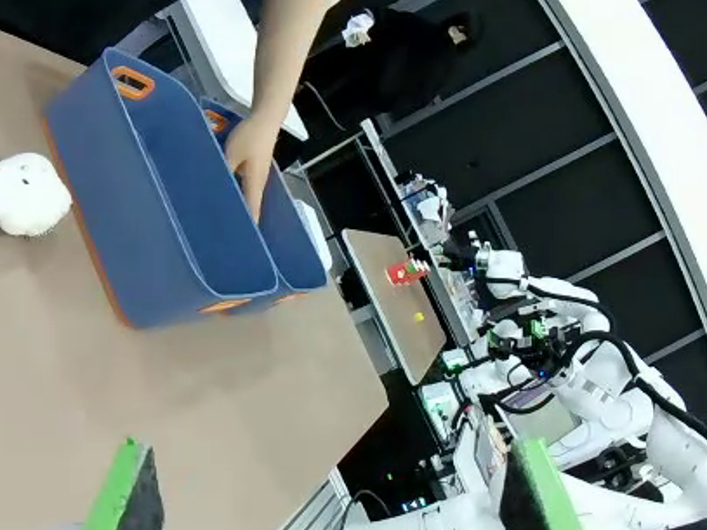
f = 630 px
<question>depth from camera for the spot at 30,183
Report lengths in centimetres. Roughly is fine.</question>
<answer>About 44 centimetres.</answer>
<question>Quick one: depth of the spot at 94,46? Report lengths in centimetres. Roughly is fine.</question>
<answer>About 74 centimetres.</answer>
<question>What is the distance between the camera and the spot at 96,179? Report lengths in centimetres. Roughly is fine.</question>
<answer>About 54 centimetres.</answer>
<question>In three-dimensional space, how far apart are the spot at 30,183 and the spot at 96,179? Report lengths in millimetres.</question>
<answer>About 108 millimetres.</answer>
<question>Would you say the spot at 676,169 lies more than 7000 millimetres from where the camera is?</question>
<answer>No.</answer>
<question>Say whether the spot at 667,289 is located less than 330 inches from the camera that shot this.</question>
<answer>Yes.</answer>
